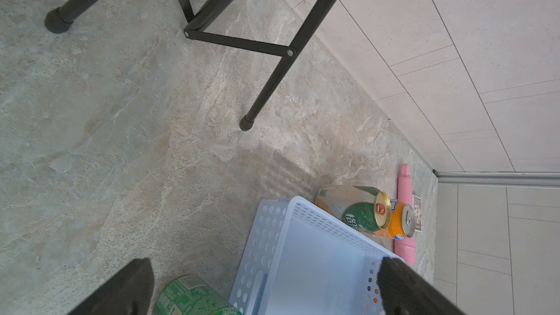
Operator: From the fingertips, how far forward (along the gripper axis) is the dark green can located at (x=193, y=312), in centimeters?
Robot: 6.4 centimeters.
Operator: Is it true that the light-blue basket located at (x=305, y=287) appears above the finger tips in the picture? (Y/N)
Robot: N.
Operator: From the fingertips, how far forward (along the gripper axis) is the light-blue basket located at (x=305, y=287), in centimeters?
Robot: 18.8 centimeters.
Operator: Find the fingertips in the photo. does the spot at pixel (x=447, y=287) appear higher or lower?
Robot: The spot at pixel (x=447, y=287) is lower in the photo.
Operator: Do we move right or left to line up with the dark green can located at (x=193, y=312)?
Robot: Looks like left.
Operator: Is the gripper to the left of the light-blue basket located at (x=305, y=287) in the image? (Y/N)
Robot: Y
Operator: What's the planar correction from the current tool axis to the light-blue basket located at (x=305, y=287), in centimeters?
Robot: Shift 6.3 centimeters right and 31.8 centimeters down.
